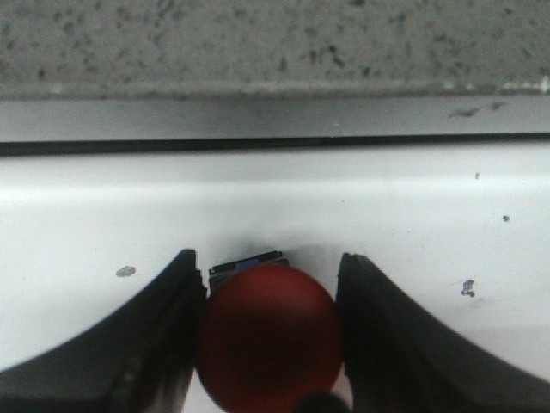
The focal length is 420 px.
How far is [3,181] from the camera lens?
183 mm

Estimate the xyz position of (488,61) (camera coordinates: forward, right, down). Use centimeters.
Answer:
(10.0, 5.0, -3.0)

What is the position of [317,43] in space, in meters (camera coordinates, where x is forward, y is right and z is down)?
(0.098, 0.010, -0.033)

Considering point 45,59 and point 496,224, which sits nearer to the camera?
point 45,59

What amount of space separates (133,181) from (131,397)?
5.25 inches

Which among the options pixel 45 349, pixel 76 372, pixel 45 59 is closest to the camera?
pixel 76 372

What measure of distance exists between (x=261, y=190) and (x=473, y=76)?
107mm

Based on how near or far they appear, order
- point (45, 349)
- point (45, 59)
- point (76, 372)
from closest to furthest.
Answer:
1. point (76, 372)
2. point (45, 59)
3. point (45, 349)

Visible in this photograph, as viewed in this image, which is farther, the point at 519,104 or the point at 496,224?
the point at 496,224

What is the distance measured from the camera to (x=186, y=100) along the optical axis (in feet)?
0.315

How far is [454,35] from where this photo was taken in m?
0.100

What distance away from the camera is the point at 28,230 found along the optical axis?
0.593ft

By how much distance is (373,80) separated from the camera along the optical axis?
0.321 feet

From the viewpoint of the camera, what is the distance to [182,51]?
0.096 m

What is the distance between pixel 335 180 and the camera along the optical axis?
0.629 ft

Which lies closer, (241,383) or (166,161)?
(241,383)

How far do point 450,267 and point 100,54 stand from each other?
6.46 inches

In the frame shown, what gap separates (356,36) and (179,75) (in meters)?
0.042

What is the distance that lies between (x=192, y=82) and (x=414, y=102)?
53 millimetres

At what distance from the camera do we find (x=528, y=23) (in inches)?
4.00

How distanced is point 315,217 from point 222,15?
0.110 meters

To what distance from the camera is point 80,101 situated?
9.4cm

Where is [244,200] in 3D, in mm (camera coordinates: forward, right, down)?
(188, -14, 6)
